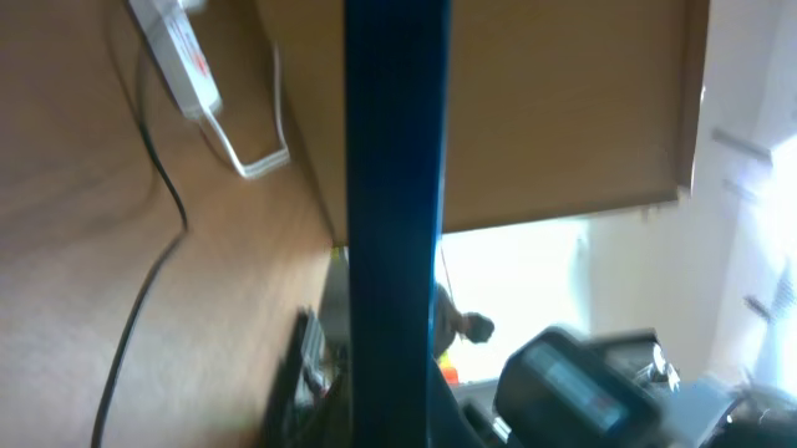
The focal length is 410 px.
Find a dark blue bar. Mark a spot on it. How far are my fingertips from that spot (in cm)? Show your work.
Where the fingertips would meet: at (395, 367), depth ≈ 9.5 cm
Dark blue bar: at (396, 29), depth ≈ 5.1 cm
Ahead = object depth − fingertip depth = 5.1 − 9.5 = -4.4 cm
Right of the fingertips ≈ 0.1 cm
Down from the fingertips ≈ -5.9 cm
Total distance = √(ahead² + right² + down²) = √((-4.4)² + 0.1² + (-5.9)²) = 7.4 cm
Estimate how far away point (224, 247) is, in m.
0.463
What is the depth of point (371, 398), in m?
0.066
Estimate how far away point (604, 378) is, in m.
0.123
